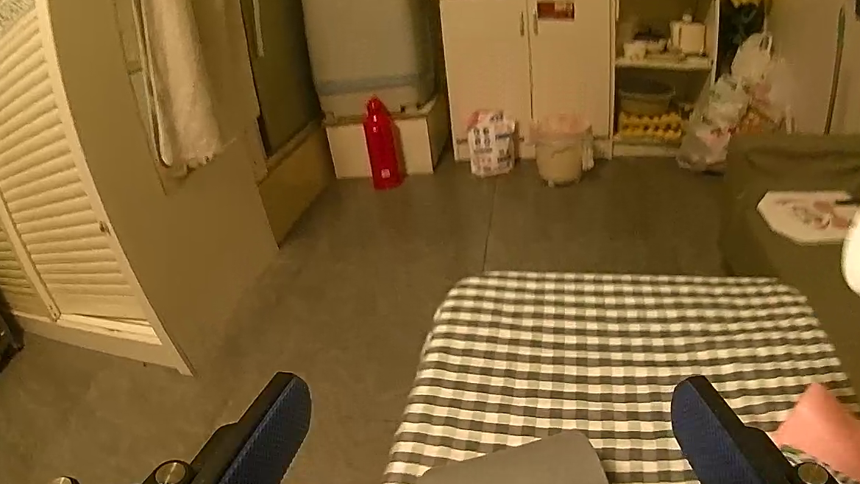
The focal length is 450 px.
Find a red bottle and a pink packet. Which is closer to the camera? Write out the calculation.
Red bottle: pixel (383, 145), depth ≈ 177.7 cm
Pink packet: pixel (834, 440), depth ≈ 21.0 cm
Comparison: 21.0 < 177.7
Closer: pink packet
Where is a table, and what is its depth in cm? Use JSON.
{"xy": [617, 329], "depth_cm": 39.9}
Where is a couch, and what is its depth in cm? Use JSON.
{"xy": [838, 167], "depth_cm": 90.9}
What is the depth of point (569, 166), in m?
1.701
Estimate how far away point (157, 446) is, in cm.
80.7
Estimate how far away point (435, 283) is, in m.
1.298
